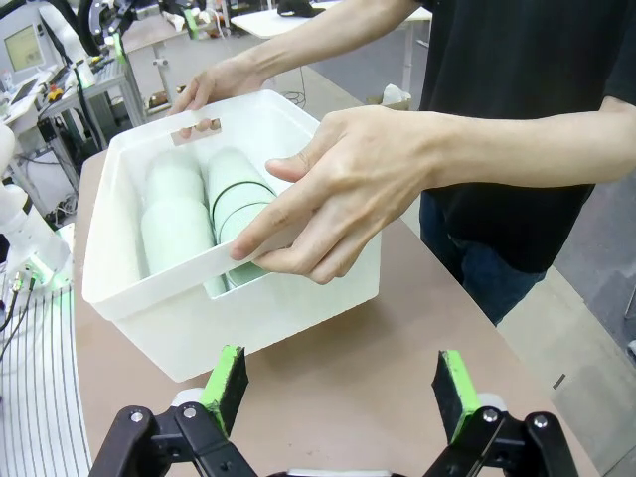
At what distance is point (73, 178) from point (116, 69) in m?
0.790

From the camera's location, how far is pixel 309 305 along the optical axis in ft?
1.126

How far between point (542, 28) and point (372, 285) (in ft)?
1.214

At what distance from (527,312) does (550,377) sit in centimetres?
33.8

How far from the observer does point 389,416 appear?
40.5 centimetres

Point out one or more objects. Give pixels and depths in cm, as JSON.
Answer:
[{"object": "basket", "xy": [248, 319], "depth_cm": 31.5}]

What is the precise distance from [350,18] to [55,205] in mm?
2650

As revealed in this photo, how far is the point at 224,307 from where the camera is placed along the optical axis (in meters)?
0.291

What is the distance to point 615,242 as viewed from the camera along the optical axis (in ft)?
5.525

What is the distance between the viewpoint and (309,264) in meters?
0.234

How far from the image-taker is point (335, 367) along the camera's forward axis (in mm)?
454

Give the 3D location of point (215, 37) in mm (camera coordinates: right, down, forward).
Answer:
(-1583, -3365, 4626)

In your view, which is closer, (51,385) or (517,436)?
(517,436)

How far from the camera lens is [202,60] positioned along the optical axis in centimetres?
393.0

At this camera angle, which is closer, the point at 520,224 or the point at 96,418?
the point at 96,418

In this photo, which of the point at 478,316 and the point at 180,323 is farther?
the point at 478,316

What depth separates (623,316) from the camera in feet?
4.536

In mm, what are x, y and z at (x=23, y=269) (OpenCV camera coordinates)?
(-750, 37, 687)
